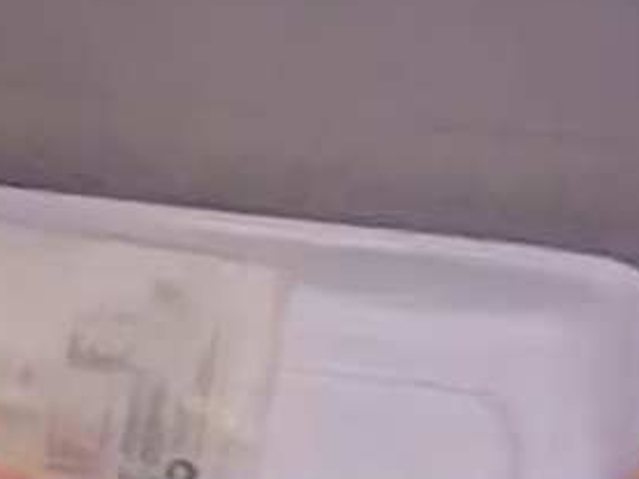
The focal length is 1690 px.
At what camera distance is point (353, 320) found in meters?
0.69

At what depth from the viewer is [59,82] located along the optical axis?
72.0 cm

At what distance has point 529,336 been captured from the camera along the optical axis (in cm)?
68.5

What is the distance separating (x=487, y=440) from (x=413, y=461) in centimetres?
3.2

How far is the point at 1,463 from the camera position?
65.1 centimetres

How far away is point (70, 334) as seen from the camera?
2.210 ft

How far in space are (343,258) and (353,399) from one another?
6.2cm

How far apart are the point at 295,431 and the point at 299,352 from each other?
0.110ft

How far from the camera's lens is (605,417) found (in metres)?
0.67

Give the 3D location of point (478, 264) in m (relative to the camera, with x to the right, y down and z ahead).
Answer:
(0.065, 0.010, 0.700)

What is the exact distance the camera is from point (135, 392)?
663 mm

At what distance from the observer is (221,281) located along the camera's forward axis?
694 mm

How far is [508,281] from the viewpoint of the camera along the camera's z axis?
0.70 metres

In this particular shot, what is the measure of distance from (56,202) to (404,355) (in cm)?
16.1

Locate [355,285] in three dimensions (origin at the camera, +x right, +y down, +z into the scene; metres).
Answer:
(0.014, 0.019, 0.691)

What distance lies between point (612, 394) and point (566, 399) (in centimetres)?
1.8

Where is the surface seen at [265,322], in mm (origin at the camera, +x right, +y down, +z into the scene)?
(-22, 34, 683)

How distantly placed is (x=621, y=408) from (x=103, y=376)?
20.4 centimetres
